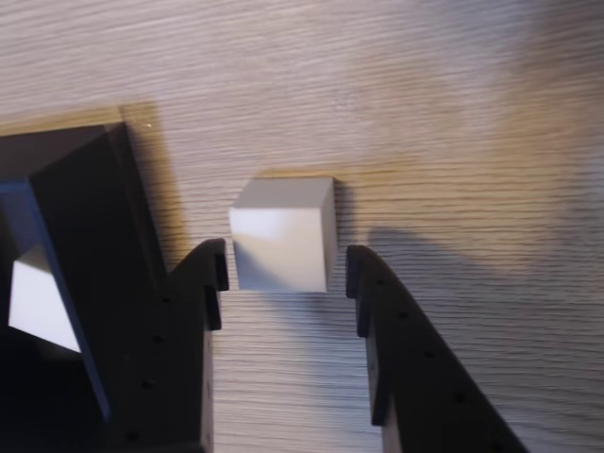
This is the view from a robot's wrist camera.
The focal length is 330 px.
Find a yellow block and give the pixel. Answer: I can't tell, because I don't see any yellow block.
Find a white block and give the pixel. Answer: (284, 236)
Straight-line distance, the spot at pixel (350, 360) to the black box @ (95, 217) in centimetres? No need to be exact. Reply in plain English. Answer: The real-world distance between the spot at pixel (350, 360) and the black box @ (95, 217) is approximately 14 centimetres.
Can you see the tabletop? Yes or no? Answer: yes
